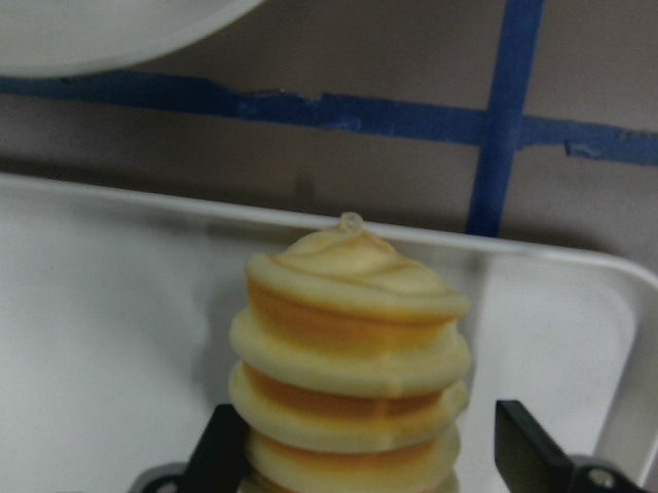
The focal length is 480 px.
Which is the closer of the two, pixel (x=309, y=348) or pixel (x=299, y=173)? -> It's pixel (x=309, y=348).
Is pixel (x=128, y=372) or pixel (x=452, y=437) the nearer one? -> Pixel (x=452, y=437) is nearer.
depth check: pixel (x=148, y=277) vs pixel (x=413, y=296), which is farther -> I'd go with pixel (x=148, y=277).
what is distance of pixel (x=138, y=387) to the camera -> Somewhere near 0.163 m.
